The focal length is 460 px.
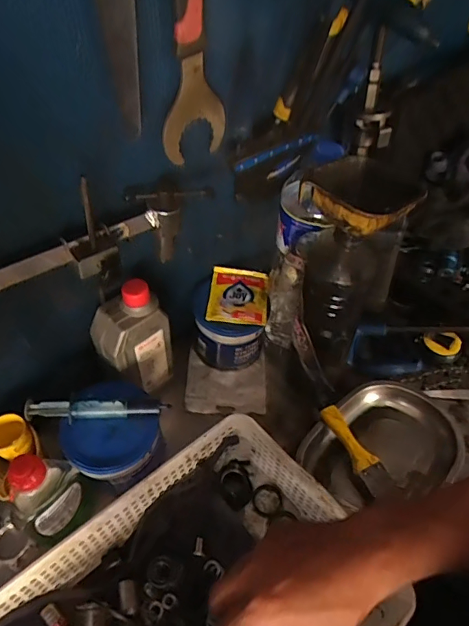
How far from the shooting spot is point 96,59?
0.38 metres

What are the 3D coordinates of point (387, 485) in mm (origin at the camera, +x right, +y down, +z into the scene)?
(178, 201, 529)

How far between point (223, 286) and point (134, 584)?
0.36m

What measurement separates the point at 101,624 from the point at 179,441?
211 mm

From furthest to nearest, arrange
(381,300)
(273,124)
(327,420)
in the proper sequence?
1. (381,300)
2. (327,420)
3. (273,124)

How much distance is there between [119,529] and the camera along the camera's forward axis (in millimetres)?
472

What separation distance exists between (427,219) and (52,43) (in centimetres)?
55.5

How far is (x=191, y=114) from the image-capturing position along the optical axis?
1.489 feet

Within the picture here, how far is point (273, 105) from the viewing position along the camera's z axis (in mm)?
491

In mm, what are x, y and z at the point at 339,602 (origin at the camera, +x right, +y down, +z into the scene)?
(74, 205, 323)

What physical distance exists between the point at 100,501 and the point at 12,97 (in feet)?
1.38

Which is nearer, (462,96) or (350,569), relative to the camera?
(350,569)

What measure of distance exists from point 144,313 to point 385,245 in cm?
34.9

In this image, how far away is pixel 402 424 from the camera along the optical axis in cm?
60.8

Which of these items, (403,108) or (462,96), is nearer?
(403,108)

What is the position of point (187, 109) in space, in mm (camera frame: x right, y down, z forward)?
(-46, -200, 447)

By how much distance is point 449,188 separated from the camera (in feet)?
2.34

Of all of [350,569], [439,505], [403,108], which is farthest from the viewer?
[403,108]

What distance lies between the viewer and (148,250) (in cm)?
52.1

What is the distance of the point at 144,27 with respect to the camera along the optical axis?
389 mm

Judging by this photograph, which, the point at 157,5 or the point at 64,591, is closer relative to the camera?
the point at 157,5

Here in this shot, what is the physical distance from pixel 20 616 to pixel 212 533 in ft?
0.63

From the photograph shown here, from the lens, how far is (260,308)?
608mm
